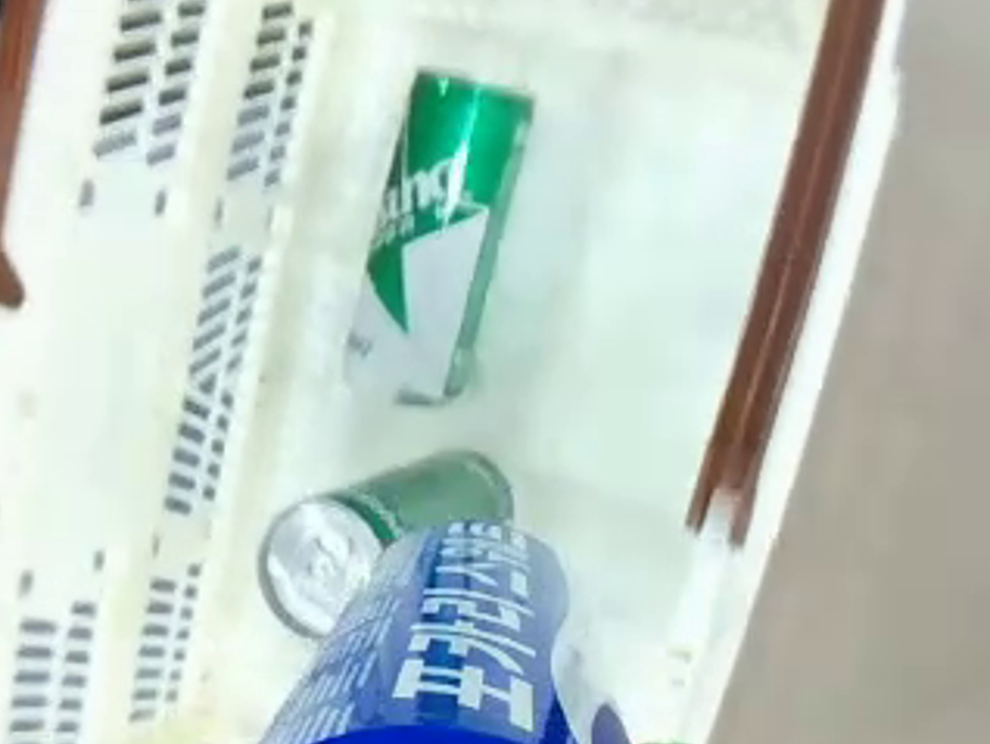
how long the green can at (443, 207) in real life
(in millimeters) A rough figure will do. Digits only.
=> 128
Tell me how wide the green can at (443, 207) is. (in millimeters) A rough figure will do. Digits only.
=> 48
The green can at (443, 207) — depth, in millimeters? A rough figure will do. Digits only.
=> 429
